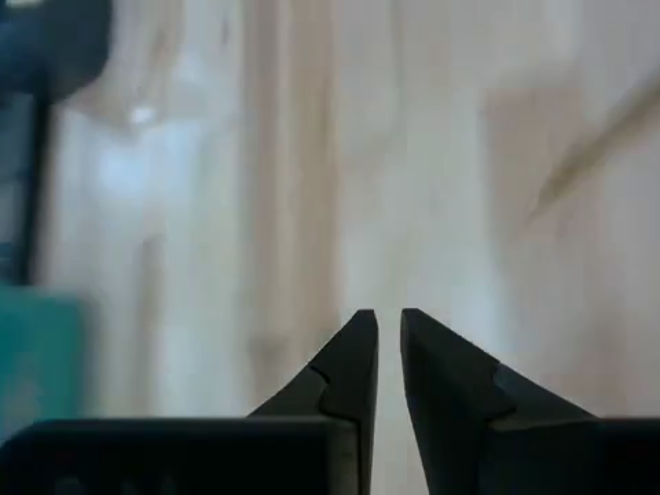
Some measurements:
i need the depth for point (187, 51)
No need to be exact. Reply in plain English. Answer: Relative to the camera, point (187, 51) sits at a depth of 384 millimetres.
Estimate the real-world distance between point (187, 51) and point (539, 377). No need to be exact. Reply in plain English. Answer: The vector from point (187, 51) to point (539, 377) has a length of 365 millimetres.
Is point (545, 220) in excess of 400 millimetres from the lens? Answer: no
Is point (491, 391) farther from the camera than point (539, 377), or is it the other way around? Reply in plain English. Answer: In this photo, of point (491, 391) and point (539, 377), the more distant one is point (539, 377).
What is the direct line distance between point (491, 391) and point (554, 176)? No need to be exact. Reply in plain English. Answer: A string stretched from point (491, 391) to point (554, 176) would measure 157 millimetres.
